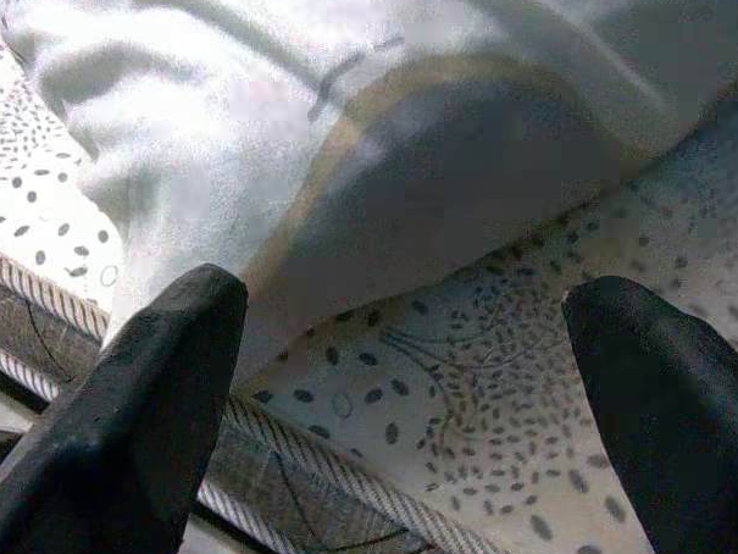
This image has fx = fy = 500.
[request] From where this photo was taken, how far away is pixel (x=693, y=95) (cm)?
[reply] It's roughly 17.9 cm from the lens.
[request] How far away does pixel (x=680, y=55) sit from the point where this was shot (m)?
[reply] About 0.163 m.
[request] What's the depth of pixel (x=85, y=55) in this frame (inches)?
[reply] Close to 6.8 in.
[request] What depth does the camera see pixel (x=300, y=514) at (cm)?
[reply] It's 20.3 cm away.
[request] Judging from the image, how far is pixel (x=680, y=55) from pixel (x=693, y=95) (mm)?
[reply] Roughly 24 mm in a straight line.
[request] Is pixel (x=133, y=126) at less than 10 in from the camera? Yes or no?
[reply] yes
